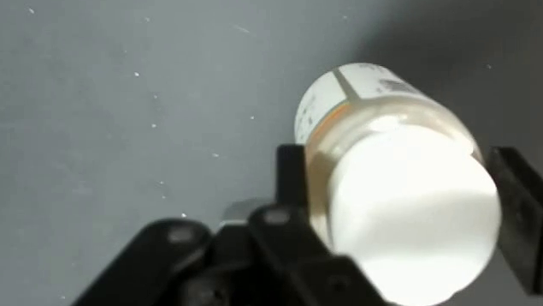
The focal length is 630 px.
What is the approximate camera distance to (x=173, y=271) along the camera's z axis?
0.11m

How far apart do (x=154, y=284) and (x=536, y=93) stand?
10.68 inches

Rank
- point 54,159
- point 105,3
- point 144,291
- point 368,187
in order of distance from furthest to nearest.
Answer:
1. point 54,159
2. point 105,3
3. point 368,187
4. point 144,291

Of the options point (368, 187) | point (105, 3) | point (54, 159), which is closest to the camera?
point (368, 187)

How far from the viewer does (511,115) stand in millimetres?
325

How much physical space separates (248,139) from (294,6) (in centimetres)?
7.6

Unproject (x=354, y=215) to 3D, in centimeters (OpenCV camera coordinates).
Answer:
(1.9, 1.4, 14.5)

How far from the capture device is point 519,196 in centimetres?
14.2

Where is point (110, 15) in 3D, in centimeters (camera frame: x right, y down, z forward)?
(-8.6, -7.4, 33.6)

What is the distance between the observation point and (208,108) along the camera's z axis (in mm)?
343

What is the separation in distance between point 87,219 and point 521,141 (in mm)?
246

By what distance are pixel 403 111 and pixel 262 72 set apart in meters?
0.18

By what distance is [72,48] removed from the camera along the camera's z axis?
34.3 centimetres

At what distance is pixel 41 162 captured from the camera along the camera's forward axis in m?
0.36

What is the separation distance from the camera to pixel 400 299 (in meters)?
0.15

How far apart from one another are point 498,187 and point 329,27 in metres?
0.18

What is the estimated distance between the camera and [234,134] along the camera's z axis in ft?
1.13

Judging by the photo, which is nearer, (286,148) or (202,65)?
(286,148)

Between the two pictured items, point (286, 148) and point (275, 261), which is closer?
point (275, 261)

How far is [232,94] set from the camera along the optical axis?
1.114 feet

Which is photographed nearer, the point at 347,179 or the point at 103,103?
the point at 347,179

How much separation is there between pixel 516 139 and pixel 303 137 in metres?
0.17

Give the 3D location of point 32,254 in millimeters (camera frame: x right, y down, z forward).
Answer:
(-142, 59, 380)
